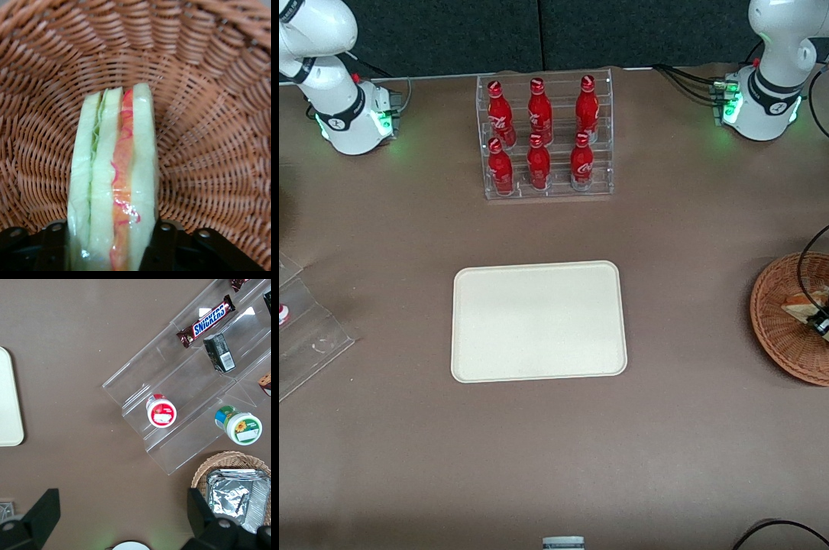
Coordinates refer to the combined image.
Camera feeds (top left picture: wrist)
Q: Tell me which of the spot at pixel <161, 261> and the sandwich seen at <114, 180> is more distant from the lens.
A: sandwich seen at <114, 180>
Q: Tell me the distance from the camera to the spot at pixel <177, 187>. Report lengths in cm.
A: 18.6
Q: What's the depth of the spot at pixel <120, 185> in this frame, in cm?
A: 11.6
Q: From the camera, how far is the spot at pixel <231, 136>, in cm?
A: 16.9
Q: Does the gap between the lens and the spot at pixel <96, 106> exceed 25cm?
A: no
